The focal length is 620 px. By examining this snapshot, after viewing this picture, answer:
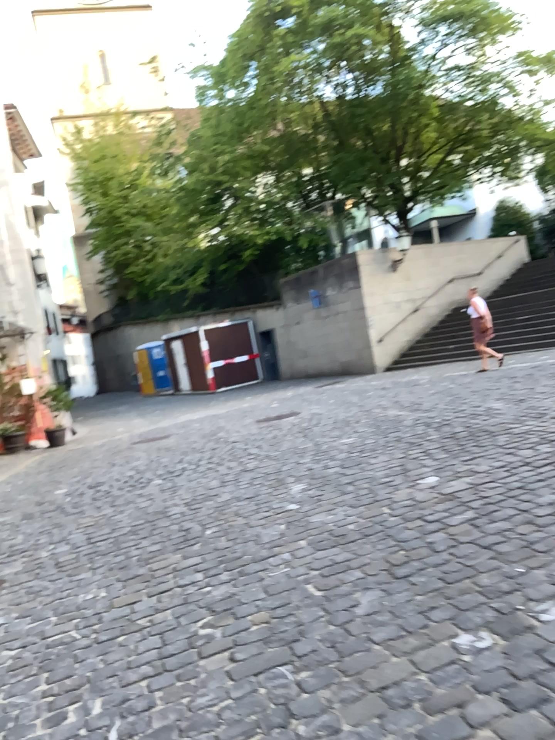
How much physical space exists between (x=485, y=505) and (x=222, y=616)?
1.68m

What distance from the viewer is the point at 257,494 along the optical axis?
494 centimetres

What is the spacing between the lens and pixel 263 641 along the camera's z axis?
8.46ft

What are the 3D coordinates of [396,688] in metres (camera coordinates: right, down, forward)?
(0.41, 1.11, 2.10)

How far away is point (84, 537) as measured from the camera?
4715 mm

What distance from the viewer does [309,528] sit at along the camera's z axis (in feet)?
12.7

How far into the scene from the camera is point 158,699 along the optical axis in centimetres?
233

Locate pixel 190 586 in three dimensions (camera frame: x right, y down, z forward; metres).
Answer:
(-0.46, 1.20, 3.32)

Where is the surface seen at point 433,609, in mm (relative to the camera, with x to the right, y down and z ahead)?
(649, 1022, 2551)

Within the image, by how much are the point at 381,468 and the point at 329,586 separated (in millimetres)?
2102

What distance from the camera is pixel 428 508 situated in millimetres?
3789

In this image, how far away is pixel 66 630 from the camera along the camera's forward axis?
10.2 ft

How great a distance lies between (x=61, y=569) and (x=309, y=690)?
2.47 meters

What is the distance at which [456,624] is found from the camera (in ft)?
7.88

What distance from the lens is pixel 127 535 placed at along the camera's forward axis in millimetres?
4539
